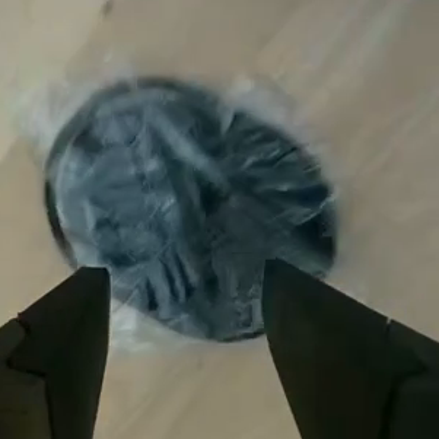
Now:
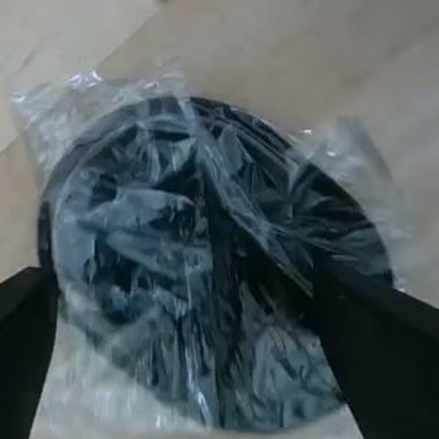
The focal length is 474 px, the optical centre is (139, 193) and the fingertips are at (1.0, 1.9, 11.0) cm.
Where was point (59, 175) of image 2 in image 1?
[49, 155]
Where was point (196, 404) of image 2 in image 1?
[186, 319]
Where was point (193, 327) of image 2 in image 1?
[173, 256]
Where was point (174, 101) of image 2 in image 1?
[125, 86]
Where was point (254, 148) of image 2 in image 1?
[193, 107]
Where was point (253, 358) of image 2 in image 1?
[224, 271]
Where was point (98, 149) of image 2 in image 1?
[77, 132]
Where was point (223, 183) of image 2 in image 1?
[174, 140]
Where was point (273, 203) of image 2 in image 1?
[217, 146]
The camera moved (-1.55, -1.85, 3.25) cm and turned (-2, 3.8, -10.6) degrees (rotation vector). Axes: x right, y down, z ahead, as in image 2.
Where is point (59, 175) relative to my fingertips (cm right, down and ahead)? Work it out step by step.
Match in image 1: (49, 155)
Lens distortion: small
Without the rotation = (49, 155) rotated by (2, -3.8, 10.6) degrees = (26, 119)
Disparity in y = 119 - 175 = -56 px
Pixels from centre = 119 - 193 = -74 px
Depth = (focal length * move down - pixels from centre * move ahead) / disparity = (474 * (-1.85) - (-74) * 3.25) / (-56) = (-876.9 - (-240.5)) / (-56) = -636.4 / (-56) = 11.4 cm
Right of the camera = (x - centre x) * depth / focal length = (59 - 139) * 11.4 / 474 = -1.9 cm
Down from the camera = (y - centre y) * depth / focal length = (175 - 193) * 11.4 / 474 = -0.4 cm
From the fingertips = (right, down, depth) - fingertips = (-1.9, -0.4, 11.4) - (1.0, 1.9, 11.0) = (-2.9, -2.3, 0.4) cm
Between the fingers? no
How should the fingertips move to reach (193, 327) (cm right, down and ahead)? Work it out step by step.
Match in image 1: (173, 256)
Lens distortion: small
Without the rotation = (173, 256) rotated by (2, -3.8, 10.6) degrees = (131, 241)
Disparity in y = 241 - 327 = -86 px
Pixels from centre = 241 - 193 = 48 px
Depth = (focal length * move down - pixels from centre * move ahead) / disparity = (474 * (-1.85) - 48 * 3.25) / (-86) = (-876.9 - 156) / (-86) = -1032.9 / (-86) = 12.0 cm
Right of the camera = (x - centre x) * depth / focal length = (193 - 139) * 12.0 / 474 = 1.4 cm
Down from the camera = (y - centre y) * depth / focal length = (327 - 193) * 12.0 / 474 = 3.4 cm
From the fingertips = (right, down, depth) - fingertips = (1.4, 3.4, 12.0) - (1.0, 1.9, 11.0) = (0.4, 1.5, 1.0) cm
Between the fingers? maybe
